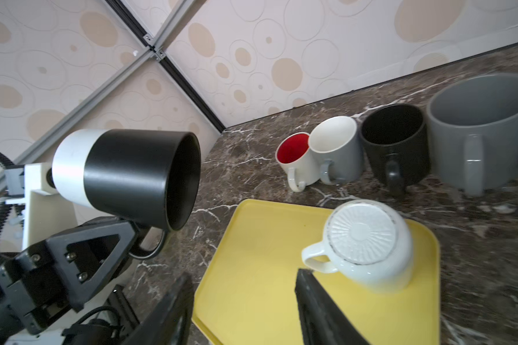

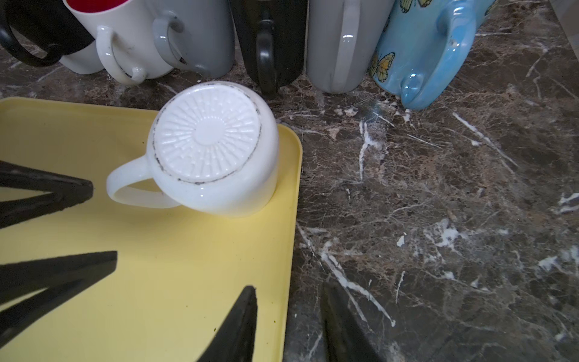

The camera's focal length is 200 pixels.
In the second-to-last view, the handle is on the right.
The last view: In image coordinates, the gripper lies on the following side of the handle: right.
